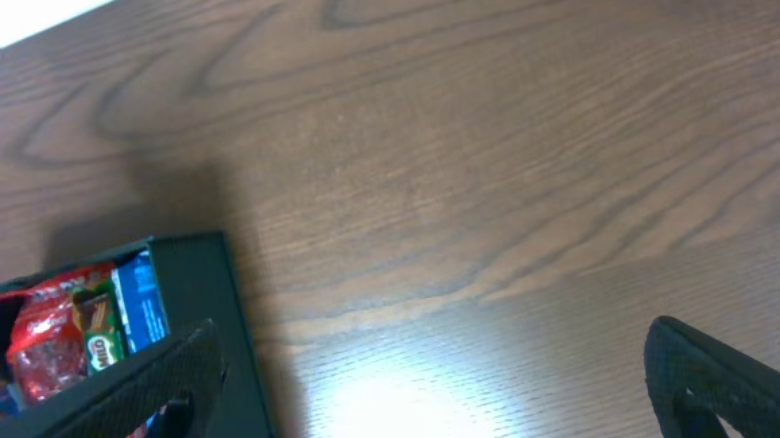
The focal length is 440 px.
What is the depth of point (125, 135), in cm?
39.3
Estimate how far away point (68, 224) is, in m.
0.402
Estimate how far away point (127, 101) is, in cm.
39.4
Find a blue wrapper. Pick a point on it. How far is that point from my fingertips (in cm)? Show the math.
Where the fingertips would meet: pixel (426, 354), depth ≈ 9.5 cm
Blue wrapper: pixel (136, 287), depth ≈ 31.0 cm
Ahead = object depth − fingertip depth = 31.0 − 9.5 = 21.5 cm
Right of the fingertips ≈ -20.8 cm
Down from the fingertips ≈ 3.3 cm
Distance = √(ahead² + right² + down²) = √(21.5² + (-20.8)² + 3.3²) = 30.1 cm
